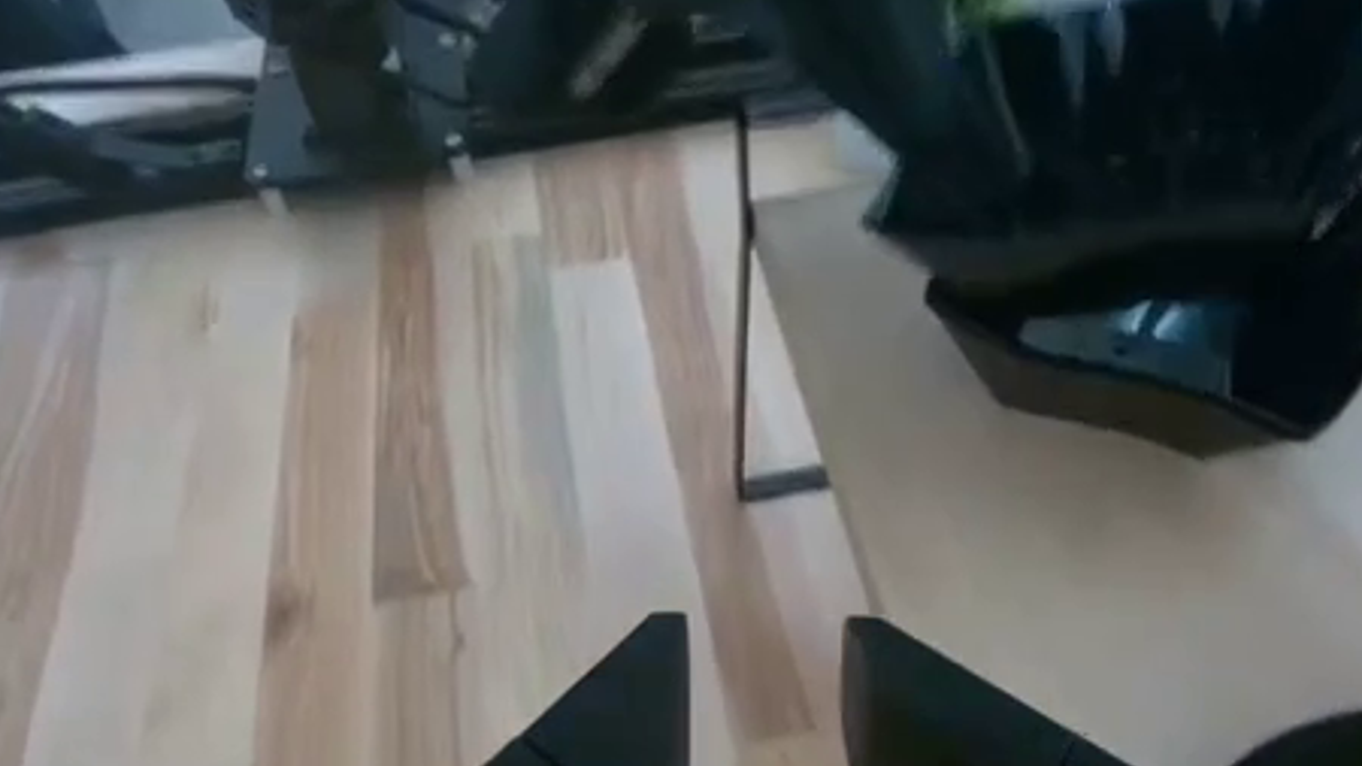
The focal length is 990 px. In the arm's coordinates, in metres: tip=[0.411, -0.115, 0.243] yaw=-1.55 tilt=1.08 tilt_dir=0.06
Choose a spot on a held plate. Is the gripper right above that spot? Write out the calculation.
Held plate: at (1187, 195)
Going straight down, the gripper lands: below the picture
Error right in the picture ≈ 0.096 m
Error up in the picture ≈ 0.121 m
Picture right, in the arm's axes = (cos(yaw), sin(yaw)) = (cos(-1.55), sin(-1.55)) = (0.021, -1.000)
Picture up, in the arm's axes = (-sin(yaw), cos(yaw)) = (1.000, 0.021)
Move = error right * picture right + error up * picture up = 0.096 * (0.021, -1.000) + 0.121 * (1.000, 0.021) = (0.123, -0.093) m
Target = tip + move = (0.411, -0.115) + (0.123, -0.093) = (0.534, -0.208) m
Distance to move = sqrt(0.123^2 + (-0.093)^2) = 0.154 m
Lined up (within 0.02 m)? 0.154 >= 0.02, so no
